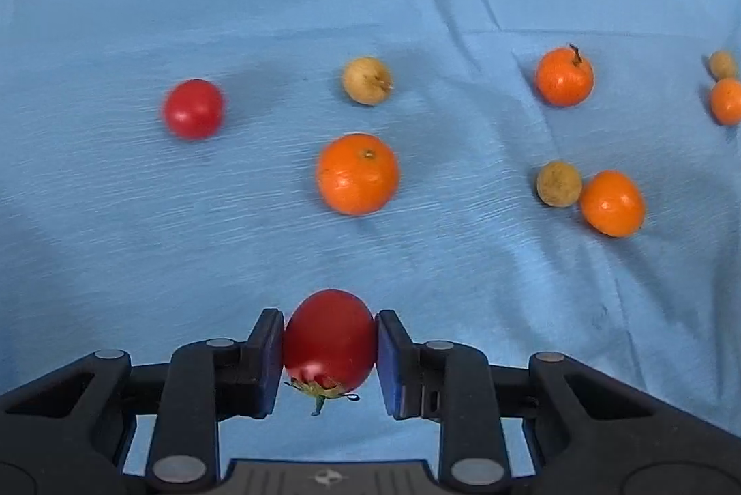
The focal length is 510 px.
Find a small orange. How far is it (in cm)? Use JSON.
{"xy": [730, 102], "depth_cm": 30.4}
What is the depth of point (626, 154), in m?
0.28
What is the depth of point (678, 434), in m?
0.06
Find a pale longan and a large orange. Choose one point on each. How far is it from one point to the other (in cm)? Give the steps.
Pale longan: at (366, 80), depth ≈ 25.9 cm
Large orange: at (357, 174), depth ≈ 22.7 cm
Offset across the image ≈ 5.1 cm
Depth offset = 25.9 − 22.7 = 3.2 cm
Total distance = √(offset across the image² + depth offset²) = √(5.1² + 3.2²) = 6.0 cm
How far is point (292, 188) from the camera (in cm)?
24.6
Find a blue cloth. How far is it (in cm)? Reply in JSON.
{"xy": [73, 220], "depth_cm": 22.3}
